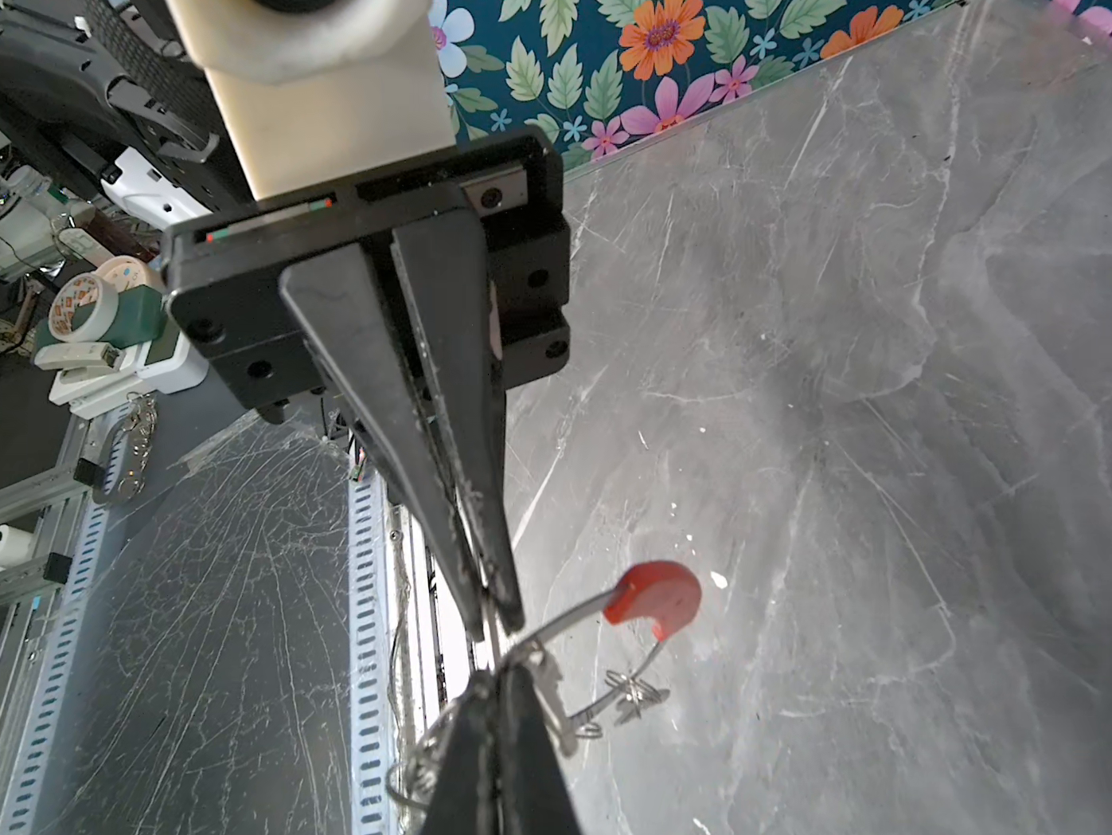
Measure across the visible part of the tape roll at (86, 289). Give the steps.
True size ≈ 9.3 cm
Opposite edges: (60, 340), (105, 281)
Size in pixels = √((105 − 60)² + (340 − 281)²) = 74 px
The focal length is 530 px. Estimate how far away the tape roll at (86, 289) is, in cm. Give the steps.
Depth = focal length × true size ÷ size in pixels = 530 × 9.3 ÷ 74 = 66.6 cm
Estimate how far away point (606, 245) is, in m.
0.610
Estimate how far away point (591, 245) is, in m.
0.617
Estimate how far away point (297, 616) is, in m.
0.509
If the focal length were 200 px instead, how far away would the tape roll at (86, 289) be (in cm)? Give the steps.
Depth = focal length × true size ÷ size in pixels = 200 × 9.3 ÷ 74 = 25.1 cm
